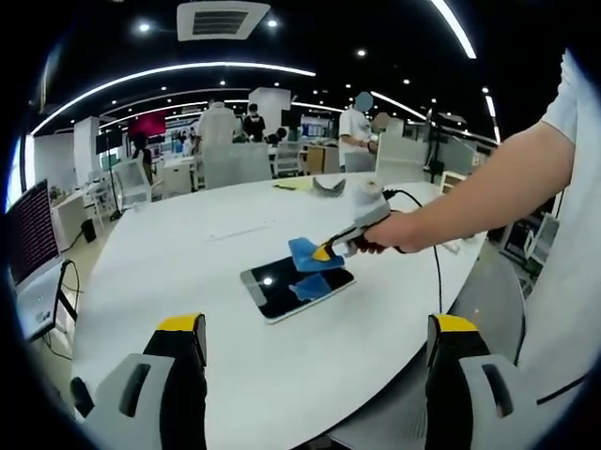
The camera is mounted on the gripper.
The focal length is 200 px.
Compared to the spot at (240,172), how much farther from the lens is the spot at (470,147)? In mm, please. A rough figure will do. 3015 millimetres.
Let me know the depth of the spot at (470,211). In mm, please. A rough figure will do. 214 millimetres.
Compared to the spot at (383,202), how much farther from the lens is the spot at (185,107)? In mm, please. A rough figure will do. 4133 millimetres.
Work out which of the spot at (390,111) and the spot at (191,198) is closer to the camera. The spot at (191,198).
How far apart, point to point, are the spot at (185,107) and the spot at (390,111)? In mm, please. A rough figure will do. 6478 millimetres.
